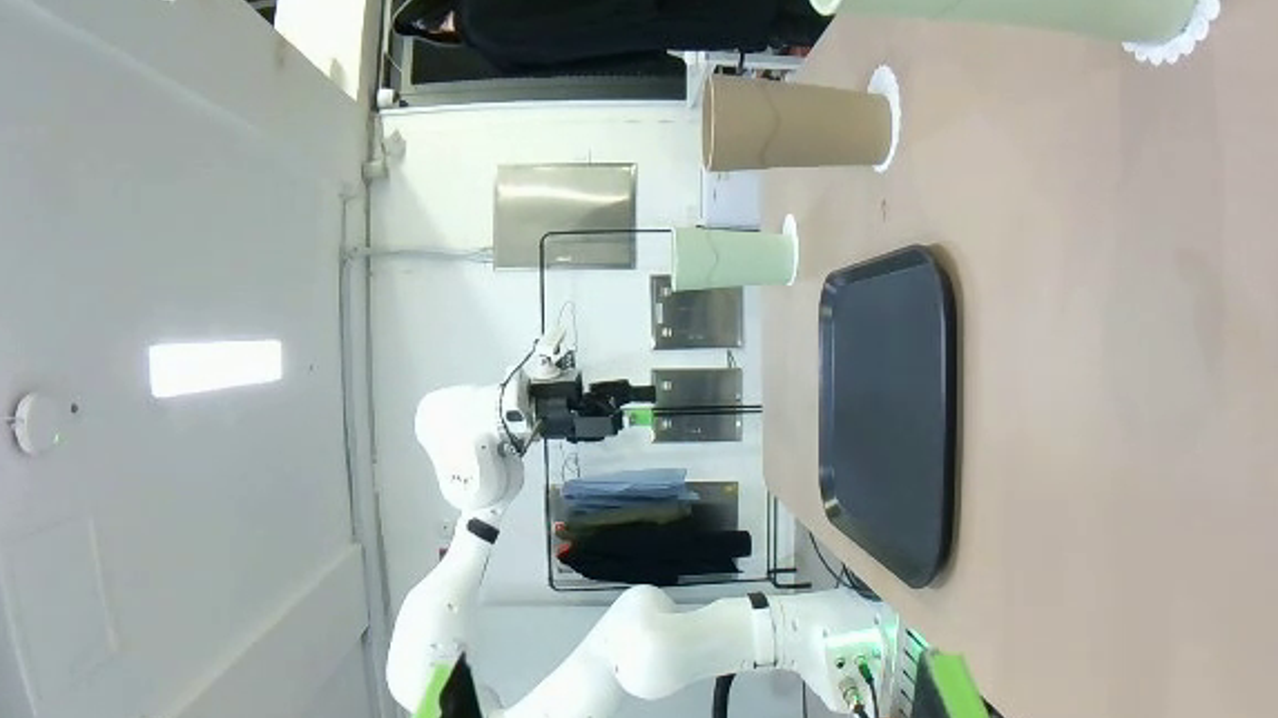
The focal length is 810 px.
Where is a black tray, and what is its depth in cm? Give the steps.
Pixel: (886, 306)
Edge pixels: (887, 255), (887, 567)
Span in the image = 567 - 255 = 312 px
Real span: about 26.4 cm
Depth = focal length * real span / span in the image = 810 * 26.4 / 312 = 68.5 cm
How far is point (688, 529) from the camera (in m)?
4.355
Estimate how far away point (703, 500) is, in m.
4.366
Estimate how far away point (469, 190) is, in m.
4.281
